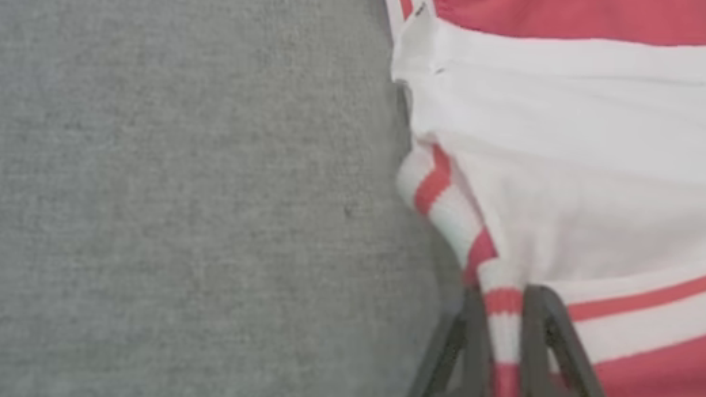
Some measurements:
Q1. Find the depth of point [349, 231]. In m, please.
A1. 0.148 m

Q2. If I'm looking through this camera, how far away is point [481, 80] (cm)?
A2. 17.1 cm

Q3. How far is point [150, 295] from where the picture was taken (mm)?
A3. 134 mm

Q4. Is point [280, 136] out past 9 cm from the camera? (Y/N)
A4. Y

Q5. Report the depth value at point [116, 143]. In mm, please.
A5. 157 mm

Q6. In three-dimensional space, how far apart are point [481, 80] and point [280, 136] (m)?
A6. 0.052 m

